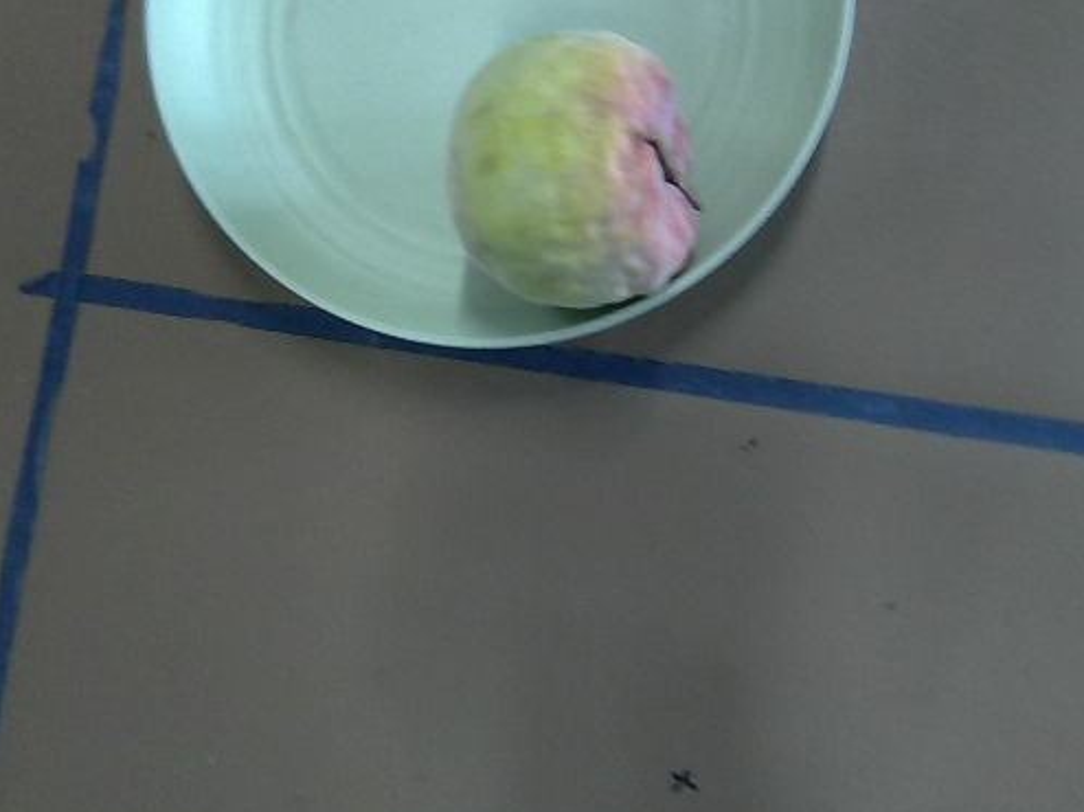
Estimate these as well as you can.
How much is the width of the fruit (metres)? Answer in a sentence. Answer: To fit around the fruit, the fingers should spread 0.072 m.
